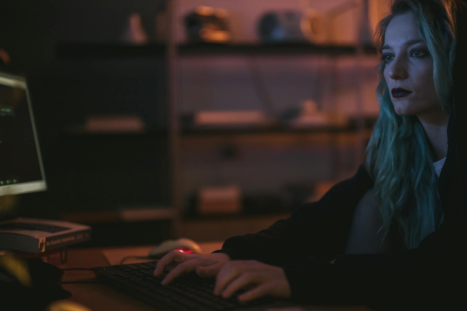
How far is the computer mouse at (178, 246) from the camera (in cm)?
116.7
